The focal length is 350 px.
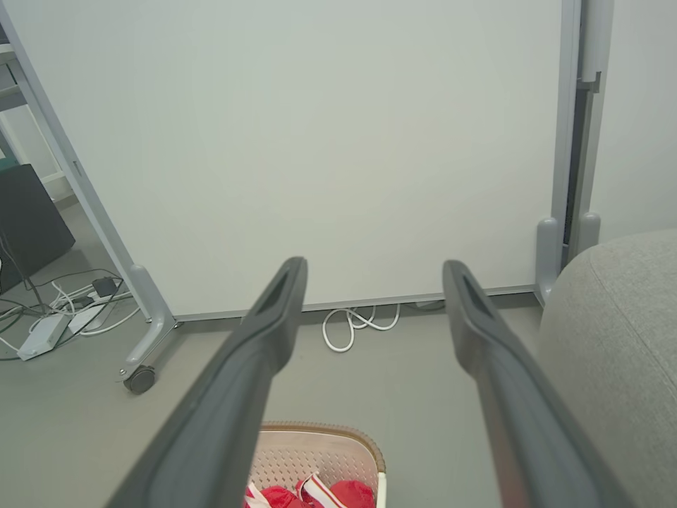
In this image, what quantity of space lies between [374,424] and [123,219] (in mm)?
719

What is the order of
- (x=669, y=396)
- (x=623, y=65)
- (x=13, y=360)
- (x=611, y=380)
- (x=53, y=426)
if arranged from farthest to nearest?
(x=13, y=360) → (x=53, y=426) → (x=623, y=65) → (x=611, y=380) → (x=669, y=396)

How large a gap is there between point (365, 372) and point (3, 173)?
1.949 meters

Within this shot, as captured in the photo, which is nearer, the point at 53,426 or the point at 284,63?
the point at 284,63

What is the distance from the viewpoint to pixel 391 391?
68.6 cm

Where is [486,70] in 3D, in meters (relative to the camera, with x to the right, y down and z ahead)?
(0.248, -0.309, 0.547)

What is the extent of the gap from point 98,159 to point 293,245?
1.473 ft

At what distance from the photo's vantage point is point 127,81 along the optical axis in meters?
0.678

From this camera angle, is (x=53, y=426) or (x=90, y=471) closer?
(x=90, y=471)

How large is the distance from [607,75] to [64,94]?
1.007 metres

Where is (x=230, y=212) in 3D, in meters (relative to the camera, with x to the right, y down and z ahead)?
(-0.233, -0.092, 0.780)

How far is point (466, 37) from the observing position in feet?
1.738

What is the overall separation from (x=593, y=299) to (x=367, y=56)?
503 millimetres

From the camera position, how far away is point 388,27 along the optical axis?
54.6 cm

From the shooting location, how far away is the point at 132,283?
91.9cm

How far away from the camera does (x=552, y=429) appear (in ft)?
0.177

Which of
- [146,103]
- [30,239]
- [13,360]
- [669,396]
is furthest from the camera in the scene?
[30,239]

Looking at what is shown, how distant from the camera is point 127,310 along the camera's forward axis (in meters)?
1.230

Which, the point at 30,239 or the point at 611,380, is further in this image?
the point at 30,239

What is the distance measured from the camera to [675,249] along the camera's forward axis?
1.030 ft

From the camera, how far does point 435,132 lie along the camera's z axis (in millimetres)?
613

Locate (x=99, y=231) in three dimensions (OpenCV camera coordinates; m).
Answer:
(-0.604, -0.059, 0.930)

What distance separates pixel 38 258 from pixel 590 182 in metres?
2.334
